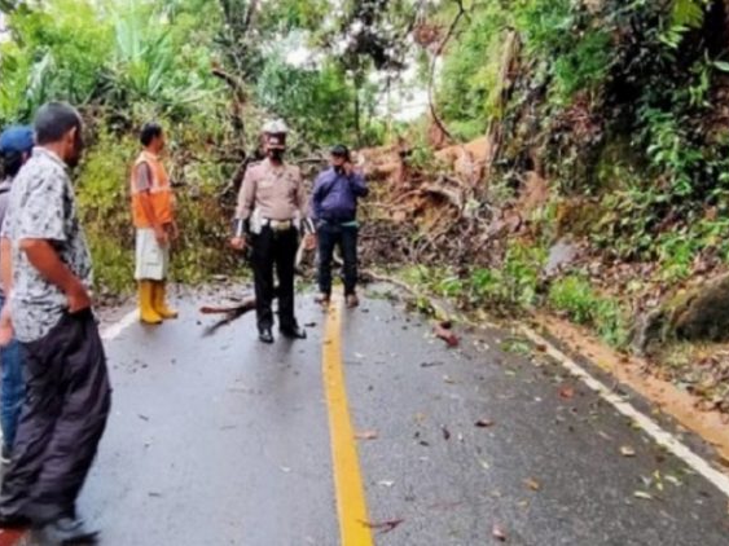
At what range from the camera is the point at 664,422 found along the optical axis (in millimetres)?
6317

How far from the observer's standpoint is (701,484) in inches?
200

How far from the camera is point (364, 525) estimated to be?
4256mm

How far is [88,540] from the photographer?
4000 mm

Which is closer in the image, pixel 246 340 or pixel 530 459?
pixel 530 459

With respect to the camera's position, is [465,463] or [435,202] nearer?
[465,463]

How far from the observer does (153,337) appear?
27.6ft

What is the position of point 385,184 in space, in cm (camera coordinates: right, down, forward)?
(46, -198, 1924)

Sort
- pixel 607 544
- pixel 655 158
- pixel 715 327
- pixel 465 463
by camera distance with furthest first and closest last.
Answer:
pixel 655 158 > pixel 715 327 > pixel 465 463 > pixel 607 544

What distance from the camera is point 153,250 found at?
8845 millimetres

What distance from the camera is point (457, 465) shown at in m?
5.18

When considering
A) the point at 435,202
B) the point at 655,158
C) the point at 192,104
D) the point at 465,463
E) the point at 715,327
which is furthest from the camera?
the point at 435,202

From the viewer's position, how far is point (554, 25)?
11896mm

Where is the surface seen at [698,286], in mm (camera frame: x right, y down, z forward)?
(3010, 123, 7925)

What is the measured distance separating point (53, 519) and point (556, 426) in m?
3.50

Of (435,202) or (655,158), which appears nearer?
(655,158)

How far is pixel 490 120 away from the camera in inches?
674

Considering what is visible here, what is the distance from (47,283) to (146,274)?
5.06 meters

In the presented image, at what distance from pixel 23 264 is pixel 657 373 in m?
5.60

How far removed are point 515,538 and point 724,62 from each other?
26.6ft

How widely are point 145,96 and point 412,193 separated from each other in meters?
6.07

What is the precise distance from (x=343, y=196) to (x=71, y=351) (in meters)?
6.75

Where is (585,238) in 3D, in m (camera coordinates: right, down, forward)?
(2.86, -0.44, 11.27)
